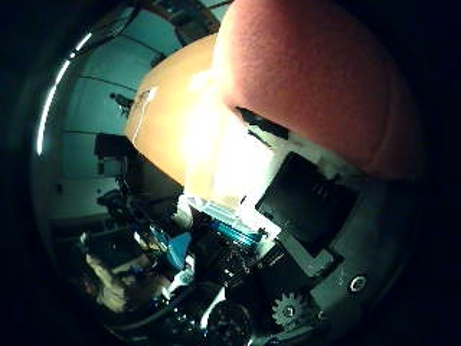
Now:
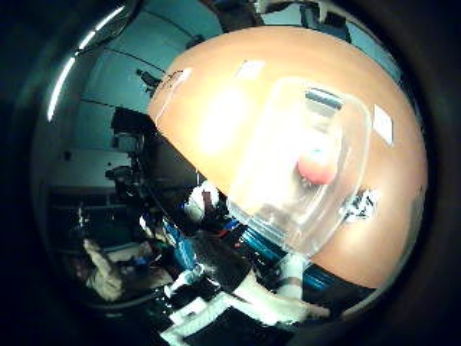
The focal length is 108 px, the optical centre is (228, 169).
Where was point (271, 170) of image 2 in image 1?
[225, 164]
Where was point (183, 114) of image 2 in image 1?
[154, 131]
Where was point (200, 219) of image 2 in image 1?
[190, 225]
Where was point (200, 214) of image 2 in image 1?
[189, 220]
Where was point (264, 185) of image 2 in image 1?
[222, 178]
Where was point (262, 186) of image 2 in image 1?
[221, 179]
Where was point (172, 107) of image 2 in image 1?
[145, 126]
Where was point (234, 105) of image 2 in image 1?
[190, 116]
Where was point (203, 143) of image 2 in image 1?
[172, 153]
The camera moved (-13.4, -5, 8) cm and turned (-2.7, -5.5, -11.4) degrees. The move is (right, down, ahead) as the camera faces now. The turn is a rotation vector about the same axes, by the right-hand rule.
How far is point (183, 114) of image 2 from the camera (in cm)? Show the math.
In image 1: (154, 131)
Lens distortion: too large to triangulate
Depth by eye ~ 78.2 cm
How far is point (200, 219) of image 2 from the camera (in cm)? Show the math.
In image 1: (190, 225)
Lens distortion: too large to triangulate
Depth by eye ~ 112.2 cm
